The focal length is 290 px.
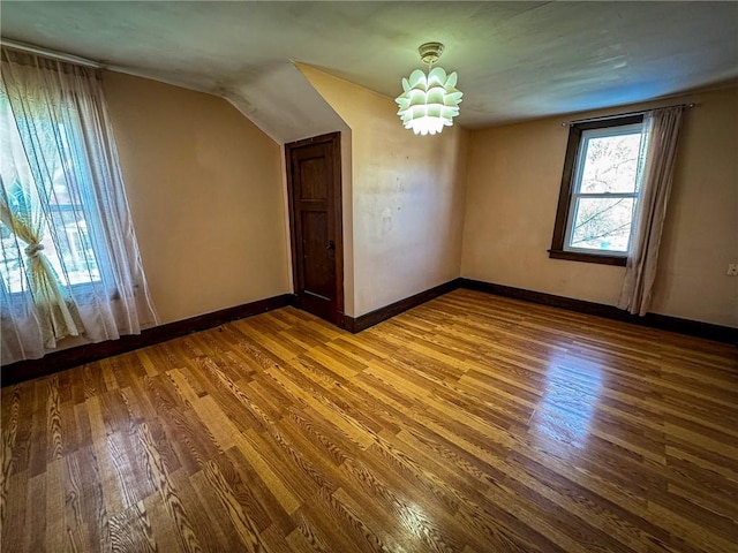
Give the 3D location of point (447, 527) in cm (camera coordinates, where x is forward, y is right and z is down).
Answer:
(128, 34, 109)

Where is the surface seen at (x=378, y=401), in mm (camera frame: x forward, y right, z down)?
(2068, 69, 882)

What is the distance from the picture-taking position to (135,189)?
100 inches

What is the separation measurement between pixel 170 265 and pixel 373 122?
7.86 feet

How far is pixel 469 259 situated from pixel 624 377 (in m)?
2.51

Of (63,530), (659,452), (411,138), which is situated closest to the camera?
(63,530)

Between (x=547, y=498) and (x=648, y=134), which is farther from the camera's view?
(x=648, y=134)

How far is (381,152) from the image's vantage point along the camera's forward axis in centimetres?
297

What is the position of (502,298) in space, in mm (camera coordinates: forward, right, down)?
(4188, 1901, 321)

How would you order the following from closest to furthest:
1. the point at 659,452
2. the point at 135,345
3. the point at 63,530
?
the point at 63,530
the point at 659,452
the point at 135,345

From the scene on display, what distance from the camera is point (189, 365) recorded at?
2.50m

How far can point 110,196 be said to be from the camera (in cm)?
233

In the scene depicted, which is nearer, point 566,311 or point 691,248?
point 691,248

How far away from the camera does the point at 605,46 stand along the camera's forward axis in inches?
74.7

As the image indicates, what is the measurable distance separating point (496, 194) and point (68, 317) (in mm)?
4737

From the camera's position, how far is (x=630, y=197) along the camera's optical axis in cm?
320

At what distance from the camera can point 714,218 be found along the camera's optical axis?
9.16ft

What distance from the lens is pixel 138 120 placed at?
2.50m

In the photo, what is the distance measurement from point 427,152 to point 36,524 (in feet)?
13.3

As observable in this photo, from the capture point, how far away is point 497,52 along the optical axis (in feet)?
6.48

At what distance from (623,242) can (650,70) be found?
1.75 m

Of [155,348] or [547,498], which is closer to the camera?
[547,498]

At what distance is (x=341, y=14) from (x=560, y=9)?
1146mm
